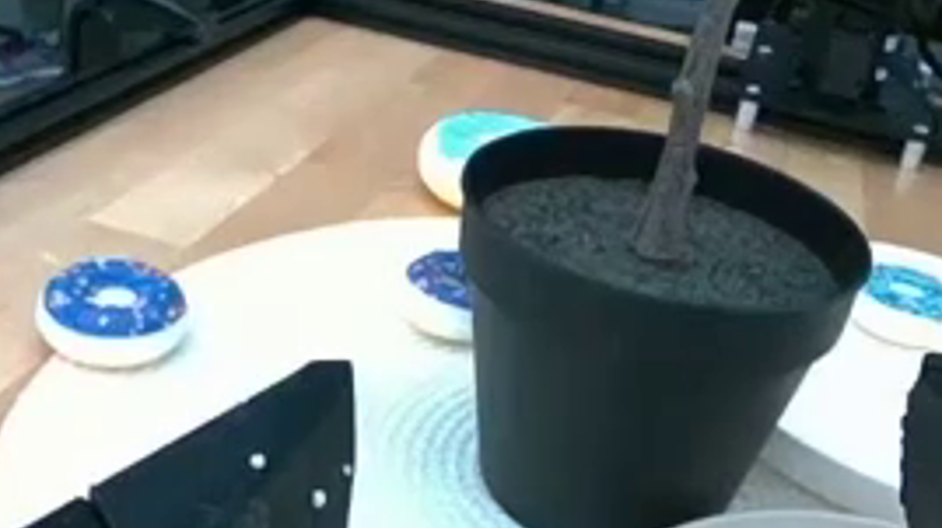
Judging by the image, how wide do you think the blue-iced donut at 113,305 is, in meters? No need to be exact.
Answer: Approximately 0.05 meters.
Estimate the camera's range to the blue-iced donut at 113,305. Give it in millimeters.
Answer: 388 millimeters from the camera.
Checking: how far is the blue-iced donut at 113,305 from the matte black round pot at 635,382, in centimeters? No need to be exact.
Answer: That's roughly 19 centimeters.
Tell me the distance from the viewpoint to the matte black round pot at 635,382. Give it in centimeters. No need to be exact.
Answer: It's 30 centimeters away.
